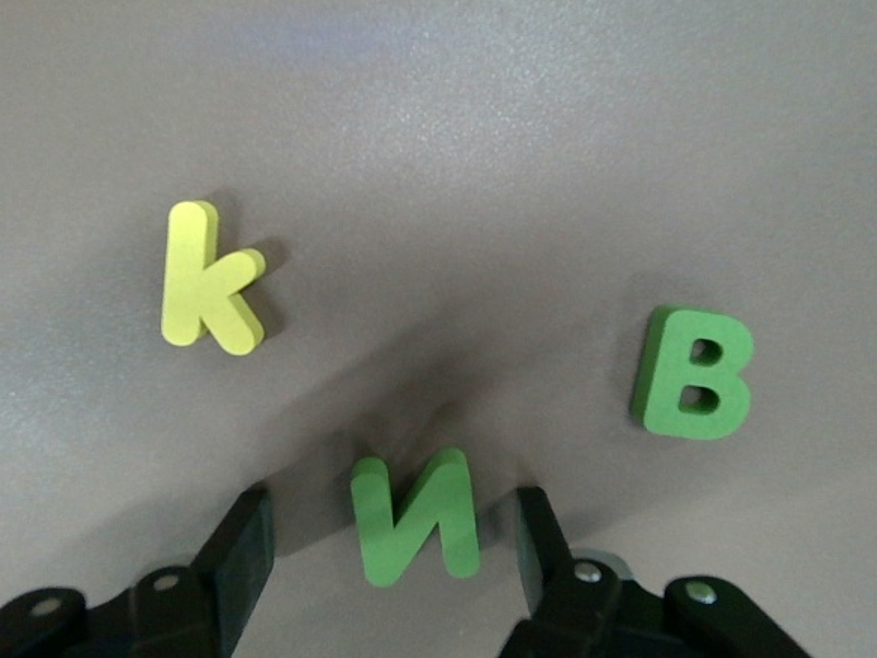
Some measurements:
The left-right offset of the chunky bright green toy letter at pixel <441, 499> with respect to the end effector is 1.3 cm to the right.
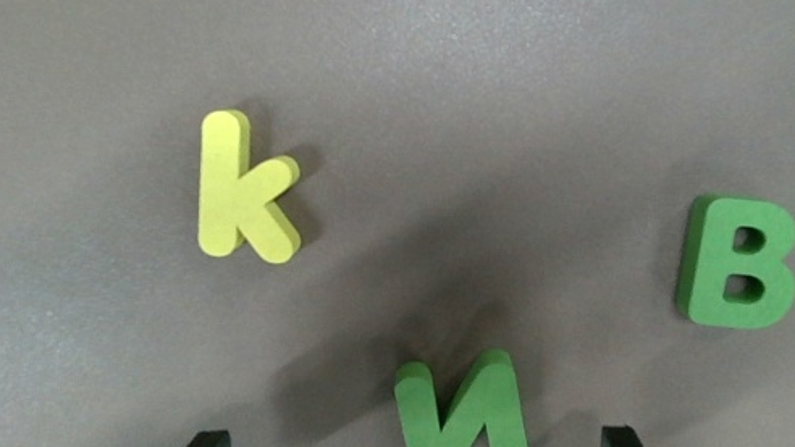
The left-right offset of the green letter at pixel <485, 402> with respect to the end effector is 1.7 cm to the right.
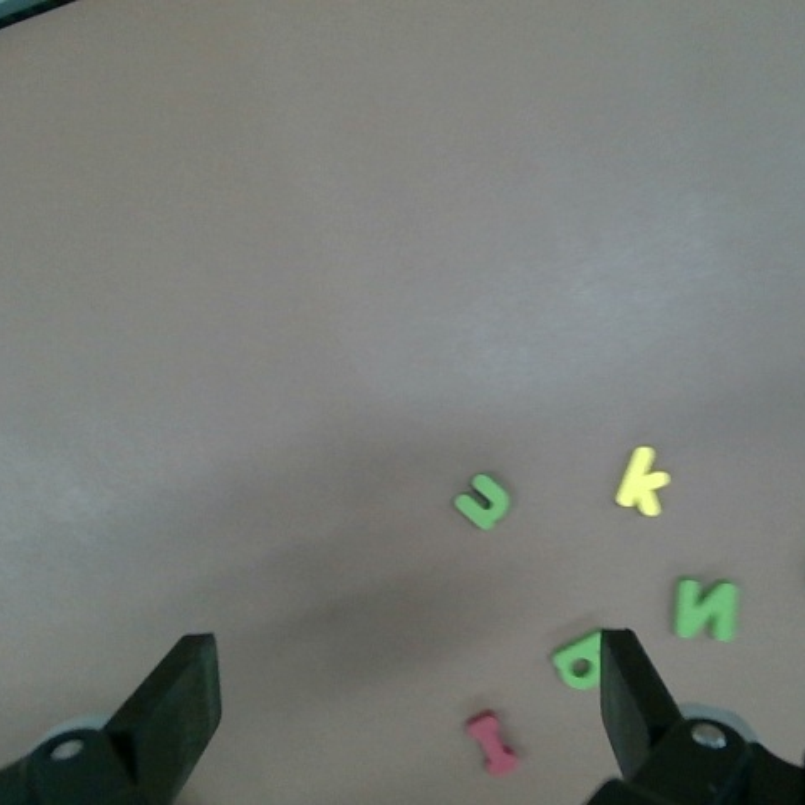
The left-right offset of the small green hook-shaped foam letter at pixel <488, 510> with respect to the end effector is 3.2 cm to the right.
